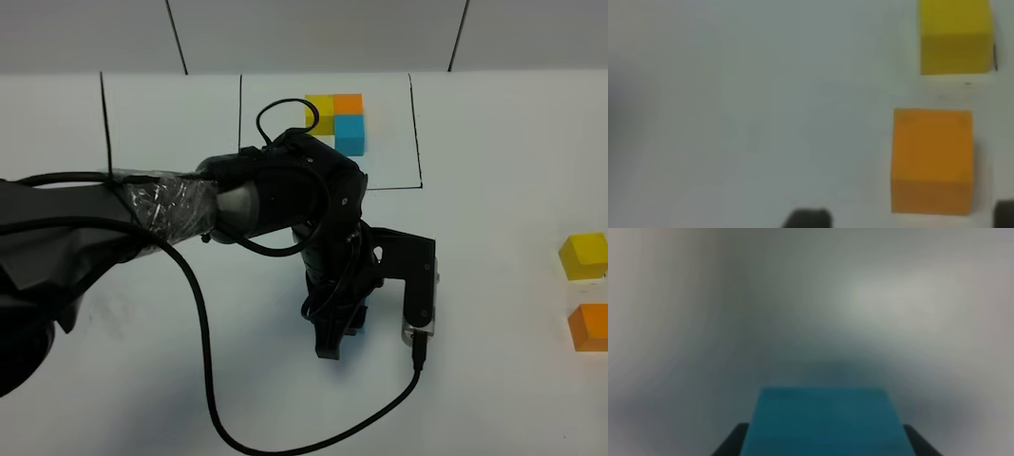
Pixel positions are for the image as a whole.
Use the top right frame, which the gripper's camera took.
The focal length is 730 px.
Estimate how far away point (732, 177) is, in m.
0.395
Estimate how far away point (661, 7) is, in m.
0.470
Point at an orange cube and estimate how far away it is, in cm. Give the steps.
Location: (934, 158)
Opposite edges: (930, 214), (935, 110)
Span in pixels = sqrt((935 - 930)**2 + (214 - 110)**2) = 104 px
Actual span ~ 5.4 cm
Depth = focal length * actual span / span in pixels = 730 * 5.4 / 104 = 37.9 cm
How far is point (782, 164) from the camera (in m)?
0.400
